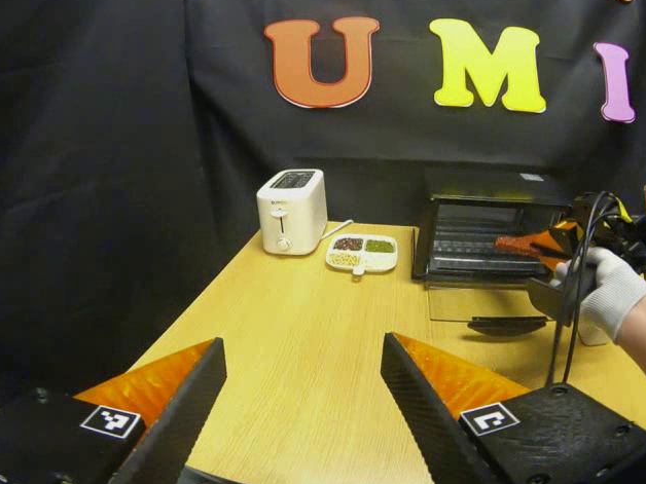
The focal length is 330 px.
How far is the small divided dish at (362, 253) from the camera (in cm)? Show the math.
True span ≈ 15.1 cm
Edge pixels: (325, 254), (397, 254)
Apparent span = 397 - 325 = 72 px
Distance from the camera = focal length × true span / apparent span = 330 × 15.1 / 72 = 69.2 cm
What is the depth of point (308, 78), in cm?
80.3
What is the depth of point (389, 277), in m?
0.603
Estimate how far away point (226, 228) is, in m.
0.995
